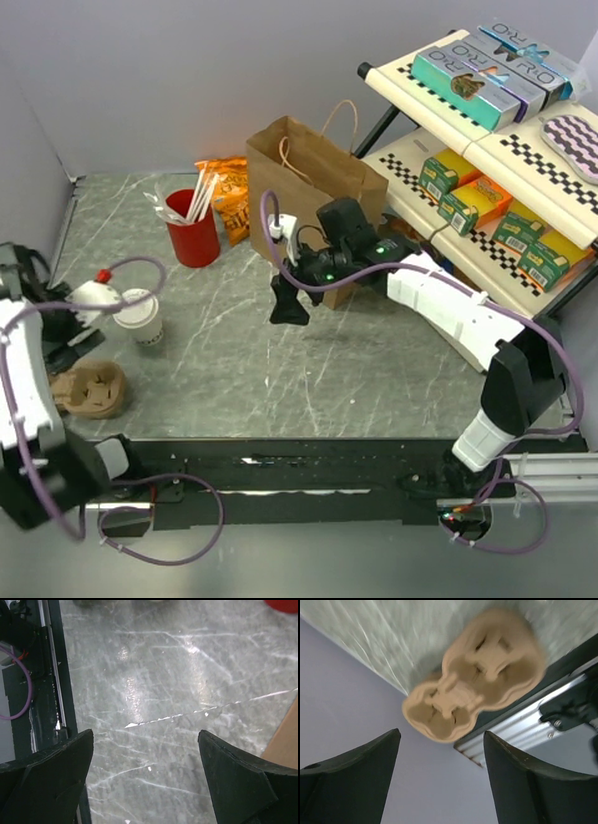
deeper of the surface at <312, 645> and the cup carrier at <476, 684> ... the surface at <312, 645>
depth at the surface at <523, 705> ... 12.6 inches
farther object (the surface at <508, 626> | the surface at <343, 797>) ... the surface at <508, 626>
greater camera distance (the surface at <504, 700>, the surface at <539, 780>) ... the surface at <504, 700>
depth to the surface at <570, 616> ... 8.7 inches
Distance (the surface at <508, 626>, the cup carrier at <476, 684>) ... 3.5 inches
